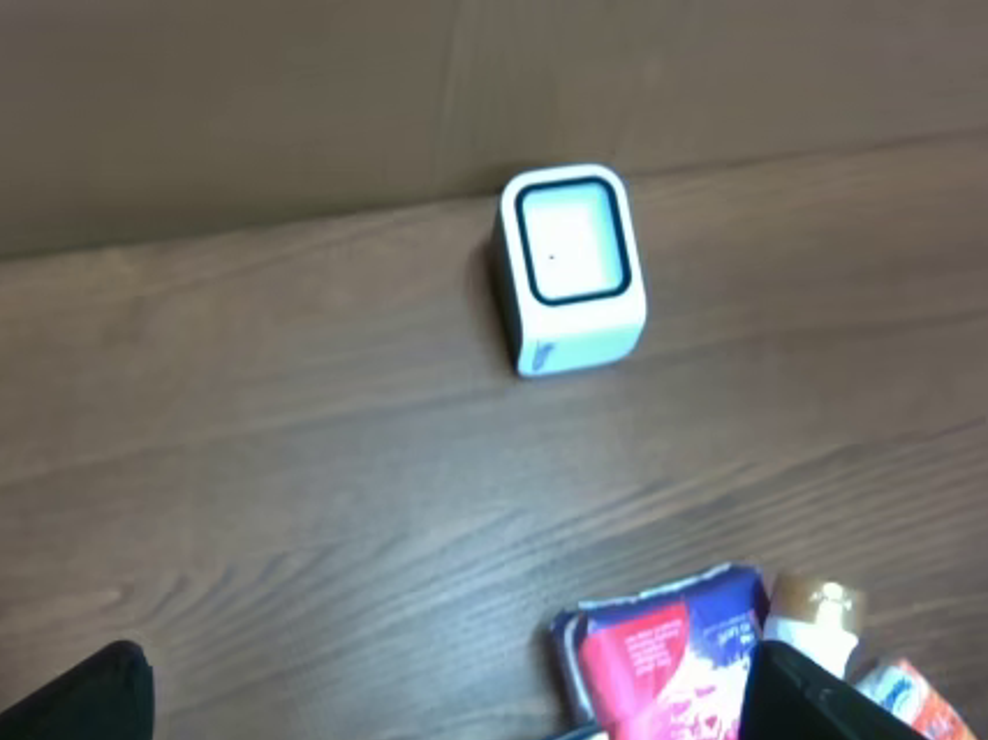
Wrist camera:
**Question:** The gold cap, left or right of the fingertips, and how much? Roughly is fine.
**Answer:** right 21 cm

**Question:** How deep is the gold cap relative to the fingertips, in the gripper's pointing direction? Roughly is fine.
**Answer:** 26 cm

